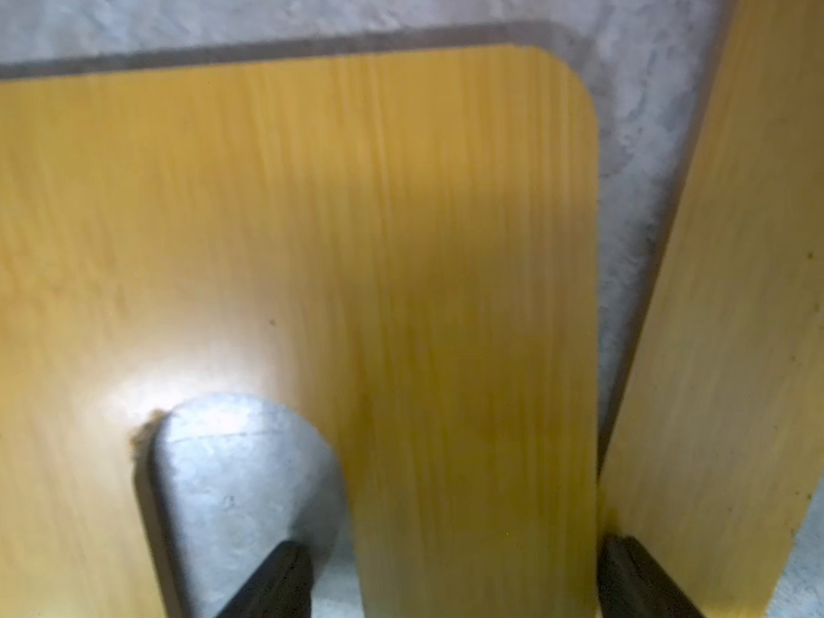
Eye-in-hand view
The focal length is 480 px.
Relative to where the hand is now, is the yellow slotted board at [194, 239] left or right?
left
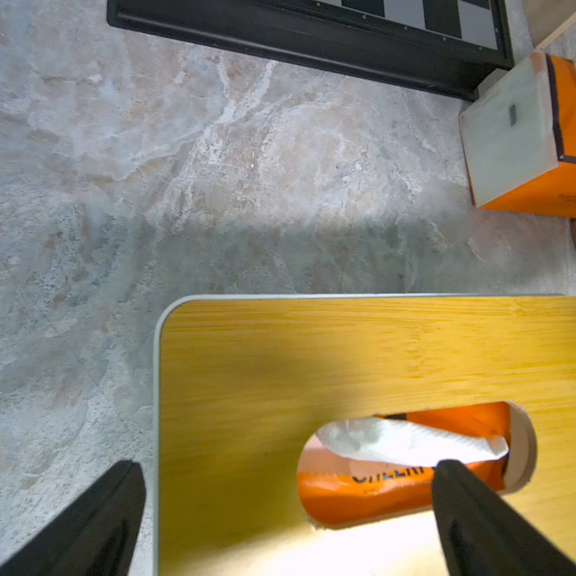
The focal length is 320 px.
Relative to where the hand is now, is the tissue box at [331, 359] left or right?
right
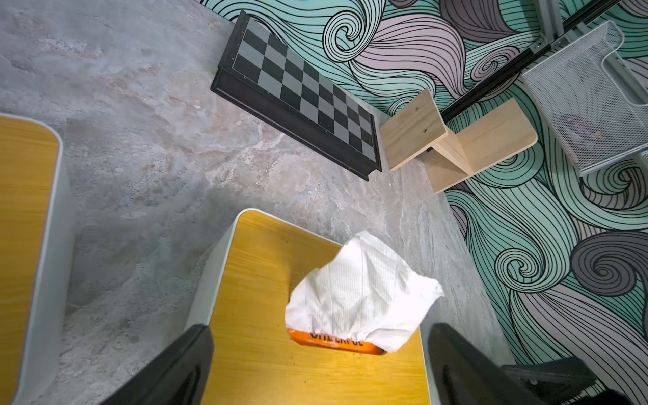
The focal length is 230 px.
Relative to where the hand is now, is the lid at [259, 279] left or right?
left
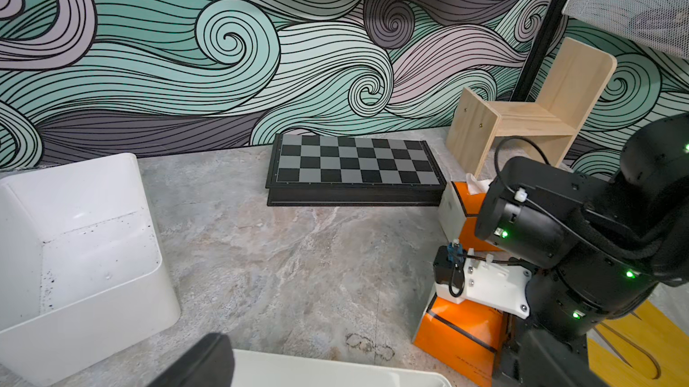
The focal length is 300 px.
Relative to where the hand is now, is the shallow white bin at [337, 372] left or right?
left
